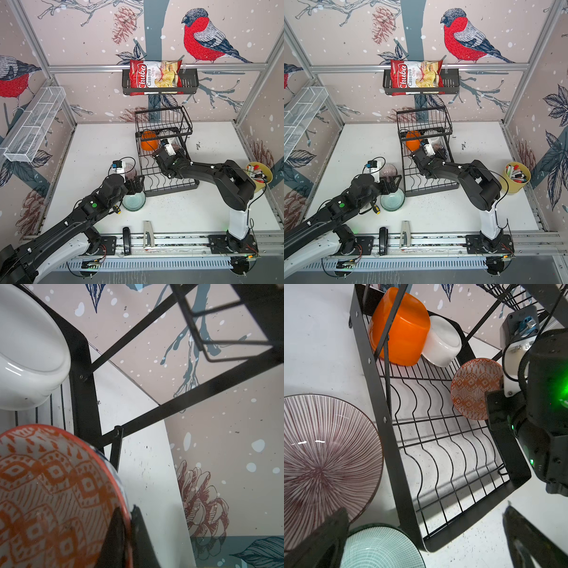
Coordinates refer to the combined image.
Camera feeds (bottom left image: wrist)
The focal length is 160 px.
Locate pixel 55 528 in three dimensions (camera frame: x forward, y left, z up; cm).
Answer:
(12.7, 7.2, -7.9)

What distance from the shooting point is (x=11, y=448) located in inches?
3.99

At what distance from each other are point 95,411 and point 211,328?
40.7 cm

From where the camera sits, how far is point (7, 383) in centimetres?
12.3

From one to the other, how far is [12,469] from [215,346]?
544 mm

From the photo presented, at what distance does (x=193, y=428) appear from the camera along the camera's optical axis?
613 millimetres

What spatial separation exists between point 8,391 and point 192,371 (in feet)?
1.737

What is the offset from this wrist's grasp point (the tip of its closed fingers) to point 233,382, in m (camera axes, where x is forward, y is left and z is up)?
(0.030, -0.076, 0.079)

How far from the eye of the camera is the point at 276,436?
1.547ft

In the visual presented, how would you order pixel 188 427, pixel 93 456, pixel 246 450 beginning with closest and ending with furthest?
pixel 93 456 → pixel 246 450 → pixel 188 427

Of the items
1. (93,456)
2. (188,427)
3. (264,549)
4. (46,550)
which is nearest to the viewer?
(93,456)

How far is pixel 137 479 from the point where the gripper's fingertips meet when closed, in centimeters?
24.7

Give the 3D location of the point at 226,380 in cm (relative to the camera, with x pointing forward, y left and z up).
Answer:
(12.7, -6.3, 3.2)

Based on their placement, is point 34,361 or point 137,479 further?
point 137,479

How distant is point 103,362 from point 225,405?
1.640 ft

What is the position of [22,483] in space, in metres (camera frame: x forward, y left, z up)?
(0.120, 0.096, -0.043)

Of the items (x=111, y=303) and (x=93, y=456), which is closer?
(x=93, y=456)

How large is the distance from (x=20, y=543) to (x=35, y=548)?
0.039 ft

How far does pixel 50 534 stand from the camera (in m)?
0.125

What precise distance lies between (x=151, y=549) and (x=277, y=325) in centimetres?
13.9

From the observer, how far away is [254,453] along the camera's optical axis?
1.598ft

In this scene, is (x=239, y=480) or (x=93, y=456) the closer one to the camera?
(x=93, y=456)

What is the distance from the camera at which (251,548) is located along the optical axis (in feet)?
1.425

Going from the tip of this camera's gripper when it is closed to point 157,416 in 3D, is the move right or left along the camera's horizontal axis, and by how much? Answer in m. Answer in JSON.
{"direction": "right", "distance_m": 0.024}

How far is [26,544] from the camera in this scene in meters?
0.117

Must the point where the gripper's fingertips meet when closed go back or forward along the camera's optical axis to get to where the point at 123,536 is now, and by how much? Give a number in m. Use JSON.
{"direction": "back", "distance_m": 0.021}

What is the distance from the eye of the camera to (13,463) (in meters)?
0.111
